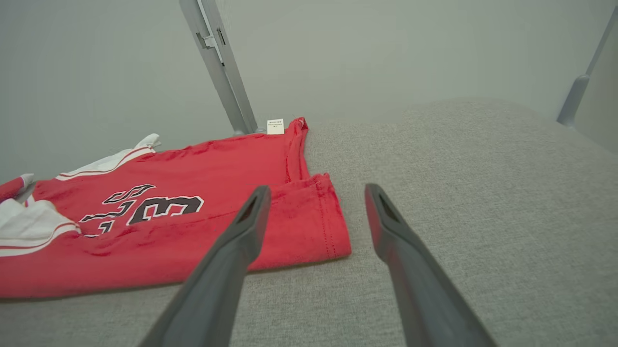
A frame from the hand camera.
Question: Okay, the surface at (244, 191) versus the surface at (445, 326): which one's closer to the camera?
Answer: The surface at (445, 326).

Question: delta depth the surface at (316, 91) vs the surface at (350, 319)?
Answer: I'd say 19.3 inches.

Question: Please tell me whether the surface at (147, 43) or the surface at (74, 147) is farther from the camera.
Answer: It's the surface at (74, 147).

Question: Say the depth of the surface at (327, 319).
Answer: About 6.2 inches.

